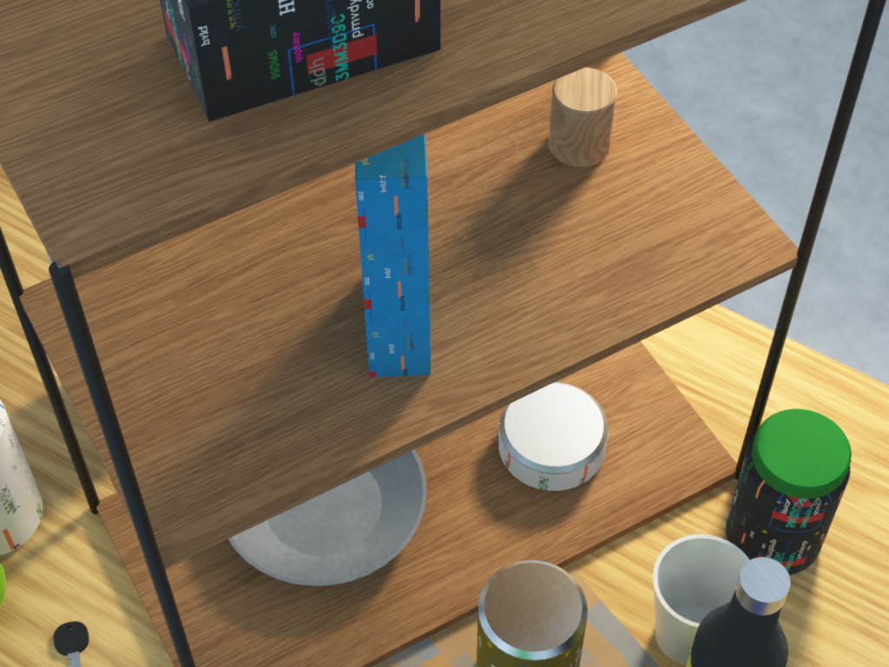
please estimate depth for the jar seen at column 789, row 488
Answer in cm.
108.9
Looking at this photo, what's the depth of the cylinder seen at column 582, row 117 (cm)?
102.2
What depth would a depth sensor at the camera report for point column 625, row 202 (cm)?
104.3
Work out how far the can seen at column 530, row 617 is from the jar seen at column 789, row 488. Answer in cm.
20.4
Does the camera see point column 466, row 433 at a greater distance than the can seen at column 530, row 617? (Y/N)
Y
What's the range from the camera to the cup seen at column 692, row 588 (cm)?
115.7
